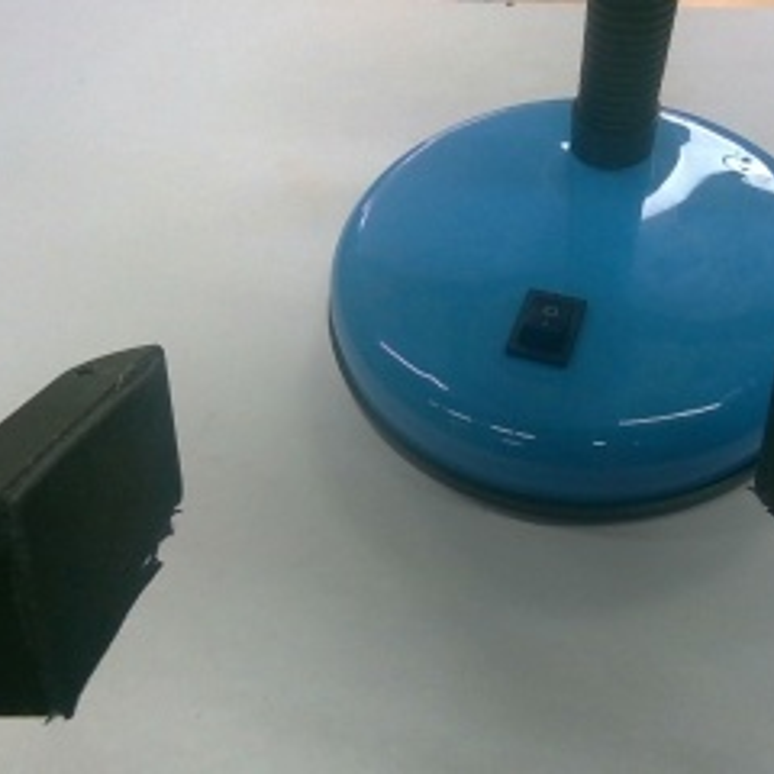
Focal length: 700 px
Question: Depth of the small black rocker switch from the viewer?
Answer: 0.171 m.

